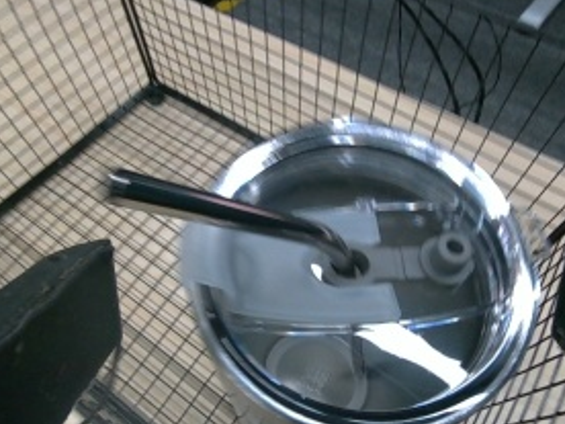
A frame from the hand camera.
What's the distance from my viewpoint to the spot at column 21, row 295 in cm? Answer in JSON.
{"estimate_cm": 6.4}
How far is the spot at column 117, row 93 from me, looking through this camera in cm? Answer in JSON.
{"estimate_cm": 38.7}
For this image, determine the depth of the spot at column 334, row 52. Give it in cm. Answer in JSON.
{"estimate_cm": 134.0}
